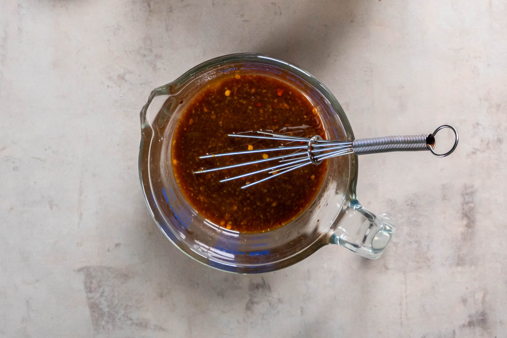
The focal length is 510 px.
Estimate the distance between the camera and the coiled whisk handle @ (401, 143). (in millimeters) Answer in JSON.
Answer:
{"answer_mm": 241}
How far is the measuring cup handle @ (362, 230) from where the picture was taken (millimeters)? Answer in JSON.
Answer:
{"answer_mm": 314}
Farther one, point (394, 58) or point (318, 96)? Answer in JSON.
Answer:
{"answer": "point (394, 58)"}
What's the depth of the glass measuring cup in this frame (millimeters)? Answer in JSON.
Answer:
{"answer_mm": 343}
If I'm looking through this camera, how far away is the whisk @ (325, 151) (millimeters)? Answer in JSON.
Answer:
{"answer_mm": 319}
